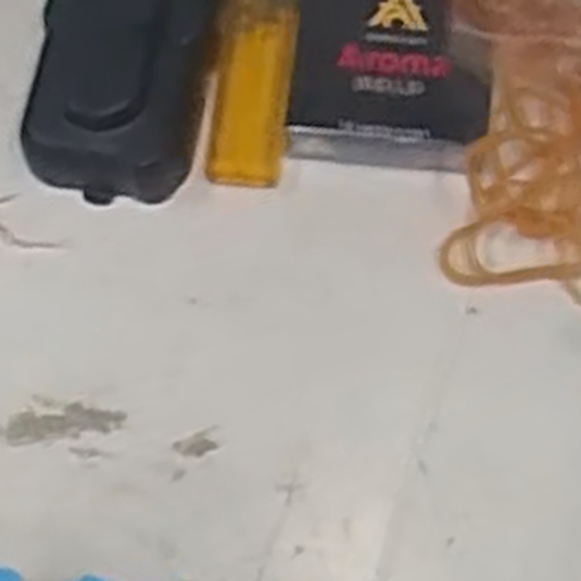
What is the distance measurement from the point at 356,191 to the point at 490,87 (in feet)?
0.170

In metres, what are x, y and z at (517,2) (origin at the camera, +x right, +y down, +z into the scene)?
(0.069, -0.088, 0.376)

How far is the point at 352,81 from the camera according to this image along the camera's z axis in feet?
1.251

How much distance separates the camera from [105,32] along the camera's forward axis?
38.3cm

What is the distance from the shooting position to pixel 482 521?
1.135ft

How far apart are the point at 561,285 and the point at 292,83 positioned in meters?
0.103

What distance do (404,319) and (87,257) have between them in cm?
9.6

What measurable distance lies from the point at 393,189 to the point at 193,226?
0.061 meters

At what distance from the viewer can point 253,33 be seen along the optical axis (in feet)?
1.308

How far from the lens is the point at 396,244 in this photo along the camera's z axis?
0.376 metres

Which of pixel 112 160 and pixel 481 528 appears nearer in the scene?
pixel 481 528

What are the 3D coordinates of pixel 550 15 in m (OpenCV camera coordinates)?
(0.079, -0.084, 0.373)

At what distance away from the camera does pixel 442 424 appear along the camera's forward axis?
0.356 meters

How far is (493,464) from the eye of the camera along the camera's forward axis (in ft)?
1.155

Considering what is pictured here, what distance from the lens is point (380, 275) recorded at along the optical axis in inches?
14.69

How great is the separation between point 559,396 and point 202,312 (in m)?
0.108

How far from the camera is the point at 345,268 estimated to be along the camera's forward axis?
375 millimetres

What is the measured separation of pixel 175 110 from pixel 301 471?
11.4 cm

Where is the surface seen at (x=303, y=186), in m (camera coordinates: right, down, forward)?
(0.004, -0.032, 0.386)

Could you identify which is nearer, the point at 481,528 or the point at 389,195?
the point at 481,528
